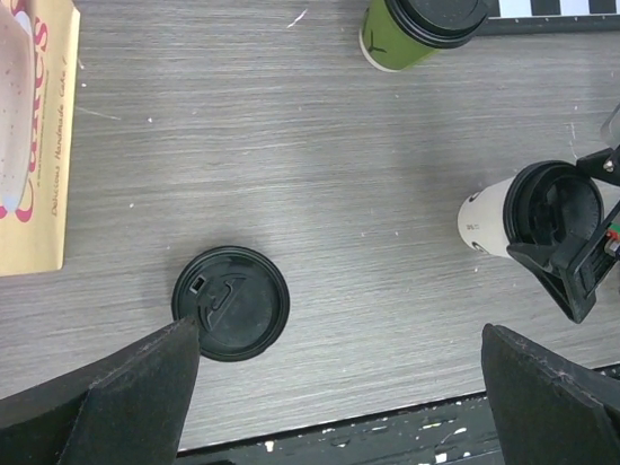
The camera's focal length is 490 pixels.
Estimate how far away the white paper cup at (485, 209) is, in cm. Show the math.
Actual size ~ 5.8 cm
Edge pixels: (482, 250), (487, 187)
Size in the image = sqrt((487 - 482)**2 + (250 - 187)**2) = 63 px
Depth = focal length * actual size / size in the image = 490 * 5.8 / 63 = 45.1 cm
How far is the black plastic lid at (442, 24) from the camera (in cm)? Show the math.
Actual size ~ 6.2 cm
Edge pixels: (398, 24), (480, 24)
Size in the image = 480 - 398 = 82 px
Depth = focal length * actual size / size in the image = 490 * 6.2 / 82 = 37.0 cm
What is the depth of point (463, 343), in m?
0.502
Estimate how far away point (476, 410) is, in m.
0.510
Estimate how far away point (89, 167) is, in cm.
39.6
